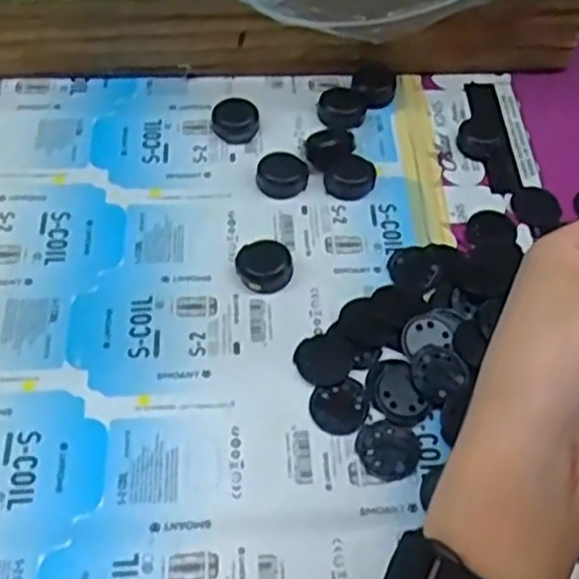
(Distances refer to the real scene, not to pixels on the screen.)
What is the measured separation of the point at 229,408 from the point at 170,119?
20.8 cm

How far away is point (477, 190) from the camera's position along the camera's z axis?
460mm

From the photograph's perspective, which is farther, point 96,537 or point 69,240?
point 69,240

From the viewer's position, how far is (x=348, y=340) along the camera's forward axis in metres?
0.40

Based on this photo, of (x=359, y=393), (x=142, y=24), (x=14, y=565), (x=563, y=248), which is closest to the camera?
(x=563, y=248)

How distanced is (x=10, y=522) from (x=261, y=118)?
0.915 feet

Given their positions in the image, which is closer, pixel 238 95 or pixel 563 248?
pixel 563 248

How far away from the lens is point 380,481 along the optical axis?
35.8cm

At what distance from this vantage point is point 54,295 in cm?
41.2

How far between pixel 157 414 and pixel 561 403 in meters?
0.22

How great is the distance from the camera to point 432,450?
1.206 ft

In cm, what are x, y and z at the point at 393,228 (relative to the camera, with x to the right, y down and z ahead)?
(6.1, -3.6, 44.1)

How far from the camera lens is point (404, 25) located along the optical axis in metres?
0.47

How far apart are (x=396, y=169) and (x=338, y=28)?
0.300 feet

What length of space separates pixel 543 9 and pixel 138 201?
283 millimetres

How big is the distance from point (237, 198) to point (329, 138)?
0.07m

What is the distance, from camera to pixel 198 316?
16.05 inches

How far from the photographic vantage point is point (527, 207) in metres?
0.45

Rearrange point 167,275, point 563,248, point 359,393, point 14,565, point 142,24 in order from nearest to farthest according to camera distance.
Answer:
point 563,248 → point 14,565 → point 359,393 → point 167,275 → point 142,24

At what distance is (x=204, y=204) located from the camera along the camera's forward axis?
45.0 cm

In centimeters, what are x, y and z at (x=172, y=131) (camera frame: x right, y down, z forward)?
(-7.4, -10.0, 48.2)

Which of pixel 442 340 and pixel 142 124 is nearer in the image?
pixel 442 340

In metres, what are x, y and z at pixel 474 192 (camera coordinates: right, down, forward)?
(0.114, -0.060, 0.460)
